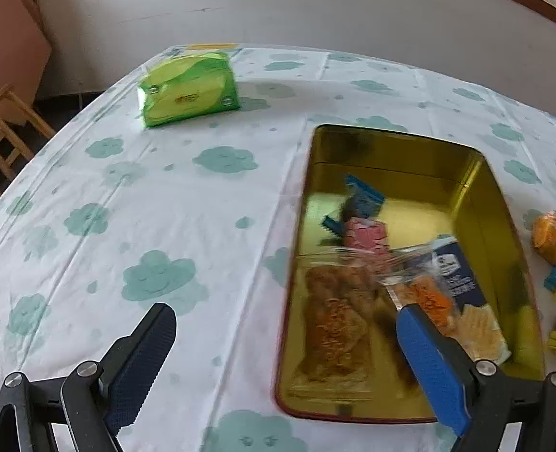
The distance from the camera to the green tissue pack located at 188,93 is 34.0 cm.
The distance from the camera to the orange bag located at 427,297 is 17.1 cm.
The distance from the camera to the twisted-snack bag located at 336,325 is 16.9 cm.
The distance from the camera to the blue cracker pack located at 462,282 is 19.2 cm.
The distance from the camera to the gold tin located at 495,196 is 21.3 cm.
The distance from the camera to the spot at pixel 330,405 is 16.4 cm.
